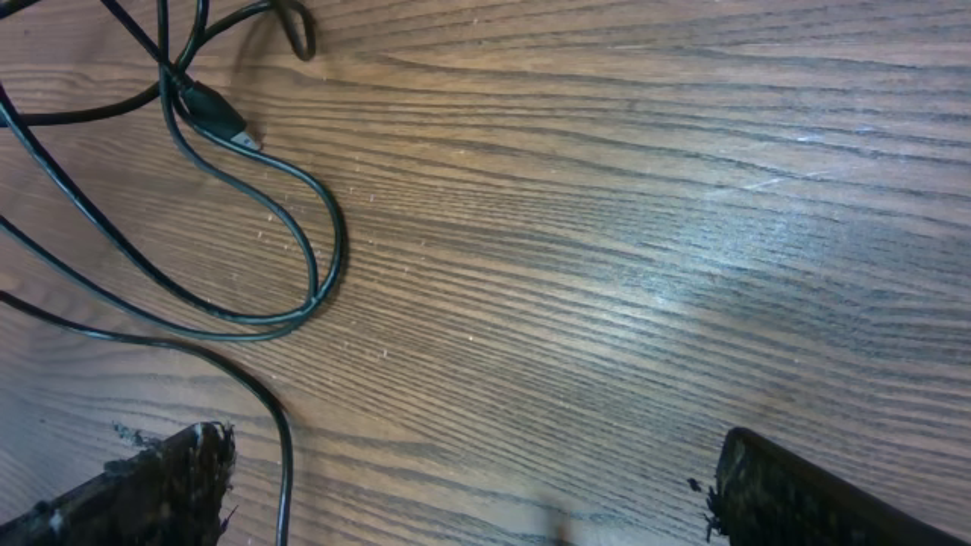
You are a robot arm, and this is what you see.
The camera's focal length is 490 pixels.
left or right the plug @ (220, 117) ... Left
distance from camera to the plug @ (220, 117) ... 26.5 cm
Fingers up or down in cam image for the plug @ (220, 117) ... Up
